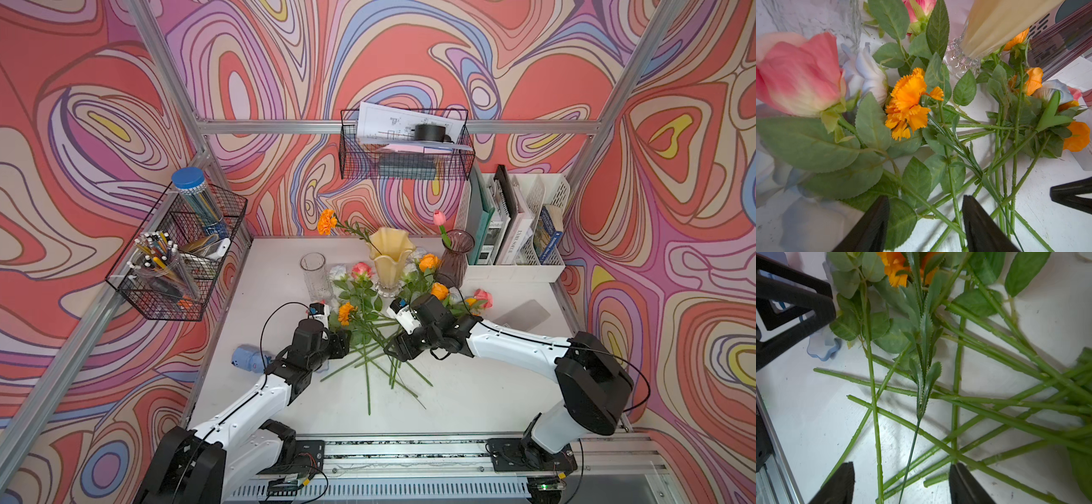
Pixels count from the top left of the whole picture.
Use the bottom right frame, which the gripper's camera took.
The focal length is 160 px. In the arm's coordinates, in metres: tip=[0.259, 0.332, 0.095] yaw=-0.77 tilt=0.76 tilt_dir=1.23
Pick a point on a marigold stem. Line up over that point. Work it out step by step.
Marigold stem: pixel (925, 379)
Where the gripper would land: (933, 448)
Gap right in the image ≈ 0.002 m
Gap up in the image ≈ 0.063 m
Image right, in the arm's axes = (cos(yaw), sin(yaw)) = (cos(-0.77), sin(-0.77)) = (0.718, -0.696)
Image up, in the arm's axes = (-sin(yaw), cos(yaw)) = (0.696, 0.718)
Move = gap right * image right + gap up * image up = 0.002 * (0.718, -0.696) + 0.063 * (0.696, 0.718) = (0.045, 0.044) m
Target = tip + move = (0.259, 0.332) + (0.045, 0.044) = (0.304, 0.376) m
Distance to move = sqrt(0.045^2 + 0.044^2) = 0.063 m
Lined up already (within 0.02 m)? 0.063 >= 0.02, so no
